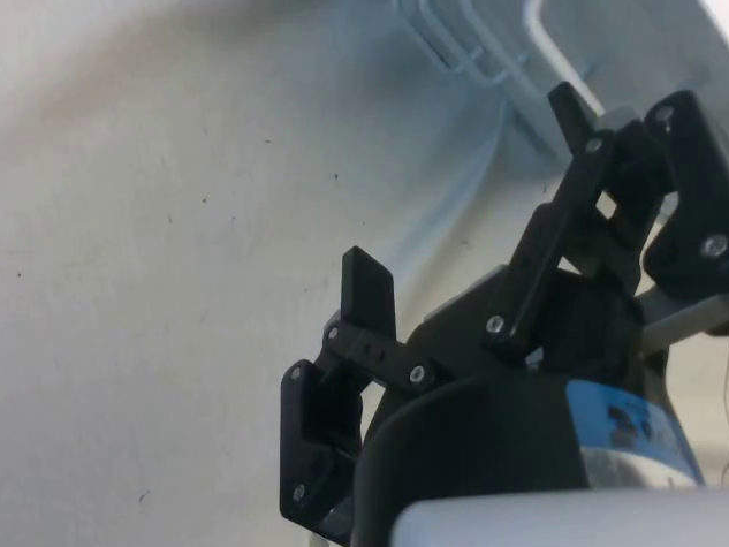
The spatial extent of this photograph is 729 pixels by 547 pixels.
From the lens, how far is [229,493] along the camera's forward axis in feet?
2.053

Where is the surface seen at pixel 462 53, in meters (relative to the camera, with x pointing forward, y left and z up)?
(0.435, -0.060, 0.135)

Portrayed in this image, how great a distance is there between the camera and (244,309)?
56.5 centimetres

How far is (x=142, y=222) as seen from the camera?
1.730 ft

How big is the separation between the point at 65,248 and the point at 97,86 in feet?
0.399

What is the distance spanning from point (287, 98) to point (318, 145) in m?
0.041

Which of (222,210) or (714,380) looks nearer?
(222,210)

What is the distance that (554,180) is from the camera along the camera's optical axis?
56.6 cm

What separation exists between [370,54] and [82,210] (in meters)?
0.238

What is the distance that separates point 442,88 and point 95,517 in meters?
0.467

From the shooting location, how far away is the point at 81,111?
493 millimetres

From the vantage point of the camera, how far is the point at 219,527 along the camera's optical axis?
0.638 m

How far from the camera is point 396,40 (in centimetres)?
50.9

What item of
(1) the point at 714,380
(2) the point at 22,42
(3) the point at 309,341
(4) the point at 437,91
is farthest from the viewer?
(1) the point at 714,380

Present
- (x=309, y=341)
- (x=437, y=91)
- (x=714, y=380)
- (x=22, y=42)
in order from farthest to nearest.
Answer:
(x=714, y=380) → (x=309, y=341) → (x=437, y=91) → (x=22, y=42)

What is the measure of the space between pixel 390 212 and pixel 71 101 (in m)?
0.242

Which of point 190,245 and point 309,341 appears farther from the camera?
point 309,341

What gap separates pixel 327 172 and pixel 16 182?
22.1cm

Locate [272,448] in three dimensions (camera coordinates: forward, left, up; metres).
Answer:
(0.615, 0.081, -0.154)

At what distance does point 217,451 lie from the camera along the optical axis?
609 mm

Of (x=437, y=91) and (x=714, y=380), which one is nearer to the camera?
(x=437, y=91)

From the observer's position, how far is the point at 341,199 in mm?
545

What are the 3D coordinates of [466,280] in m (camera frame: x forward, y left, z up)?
(0.586, -0.086, -0.006)
